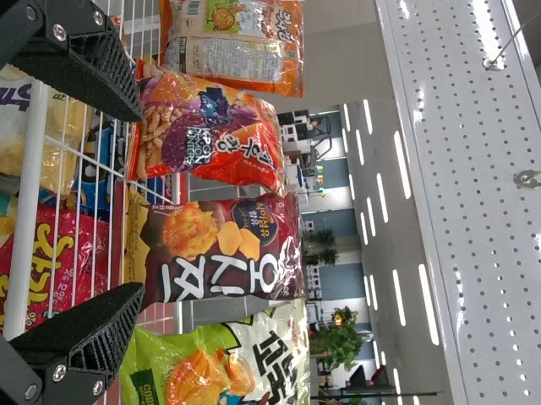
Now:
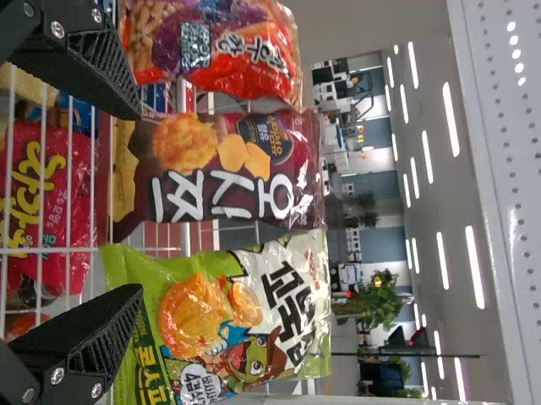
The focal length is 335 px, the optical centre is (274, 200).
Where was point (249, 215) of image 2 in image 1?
[242, 291]
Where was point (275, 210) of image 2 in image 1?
[263, 285]
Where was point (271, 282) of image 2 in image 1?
[261, 351]
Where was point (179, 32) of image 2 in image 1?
[185, 135]
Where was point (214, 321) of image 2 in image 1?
[214, 392]
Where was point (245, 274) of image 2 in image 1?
[239, 345]
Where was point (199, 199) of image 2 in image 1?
[200, 280]
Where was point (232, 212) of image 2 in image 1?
[227, 289]
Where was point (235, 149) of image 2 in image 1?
[231, 235]
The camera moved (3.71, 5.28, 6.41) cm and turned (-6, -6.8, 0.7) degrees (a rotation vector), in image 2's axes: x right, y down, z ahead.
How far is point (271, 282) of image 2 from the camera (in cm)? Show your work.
In image 1: (261, 351)
Lens distortion: small
With the camera's turn undone = (261, 351) rotated by (6, 6.8, -0.7) degrees = (302, 311)
Parallax in x = 302 - 271 = 31 px
Pixels from centre = 302 - 274 = 28 px
Depth = (focal length * move right - pixels from centre * move ahead) / parallax = (335 * 3.71 - 28 * 6.41) / 31 = (1242.85 - 179.48) / 31 = 1063.37 / 31 = 34.3 cm
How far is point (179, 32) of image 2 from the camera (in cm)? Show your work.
In image 1: (185, 135)
Lens distortion: small
With the camera's turn undone = (185, 135) rotated by (6, 6.8, -0.7) degrees = (224, 101)
Parallax in y = 101 - 32 = 69 px
Pixels from centre = 101 - 200 = -99 px
Depth = (focal length * move down - pixels from centre * move ahead) / parallax = (335 * 5.28 - (-99) * 6.41) / 69 = (1768.8 - (-634.59)) / 69 = 2403.39 / 69 = 34.8 cm
